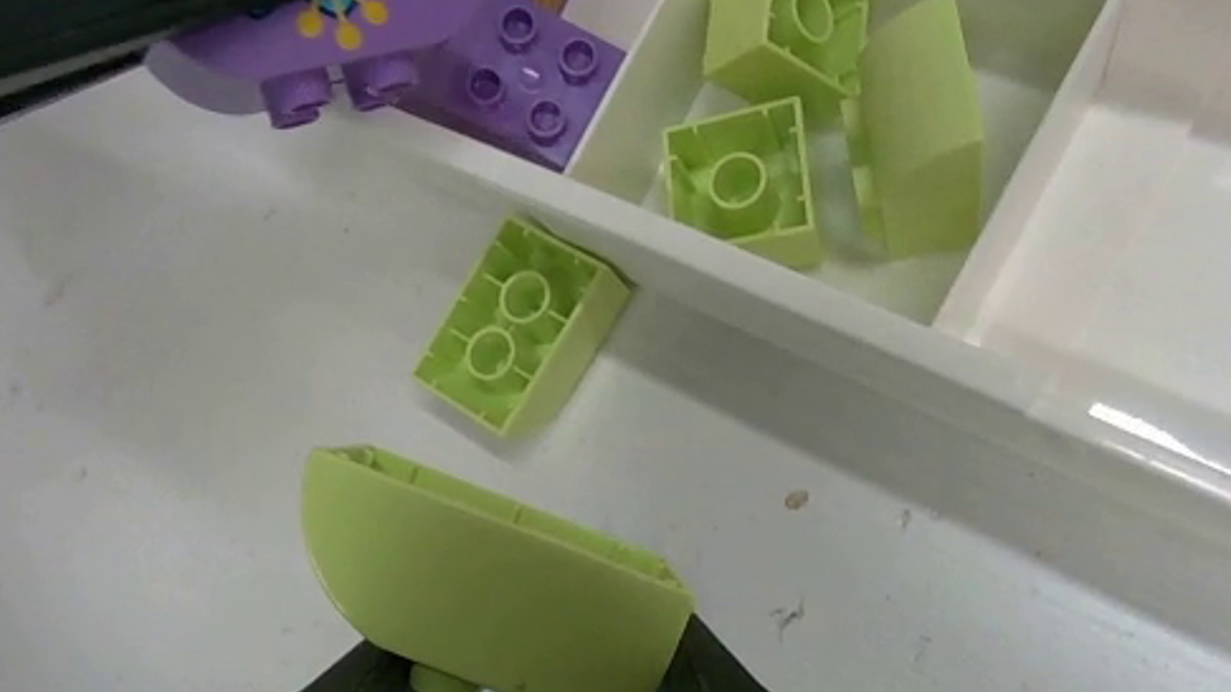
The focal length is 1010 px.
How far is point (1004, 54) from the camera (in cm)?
22.4
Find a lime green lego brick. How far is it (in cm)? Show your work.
Position in the image: (515, 602)
Endpoints: (306, 534), (663, 672)
Span in pixels = √((663 − 306)² + (672 − 534)²) = 383 px
Real span ≈ 4.4 cm
Depth = focal length × real span / span in pixels = 1010 × 4.4 / 383 = 11.6 cm
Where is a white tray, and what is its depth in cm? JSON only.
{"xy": [1163, 305], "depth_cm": 21.0}
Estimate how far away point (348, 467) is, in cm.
11.5
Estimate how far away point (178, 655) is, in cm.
28.8
